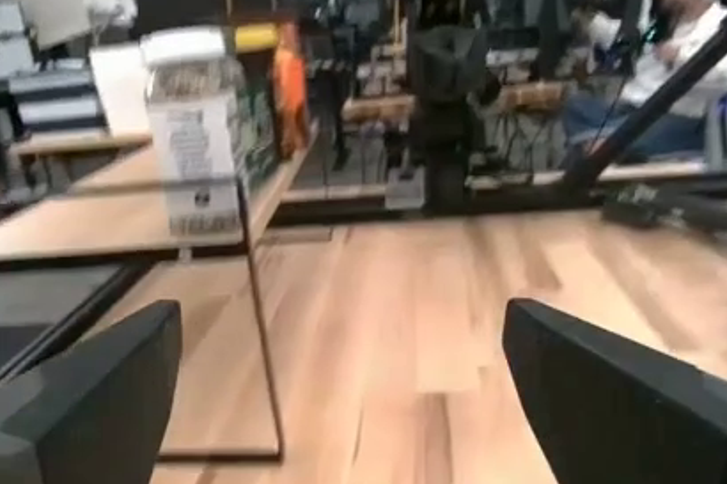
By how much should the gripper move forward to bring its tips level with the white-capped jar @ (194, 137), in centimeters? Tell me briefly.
The white-capped jar @ (194, 137) is 20.6 cm ahead.
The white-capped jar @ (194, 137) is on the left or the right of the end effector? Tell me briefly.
From what I can see, left.
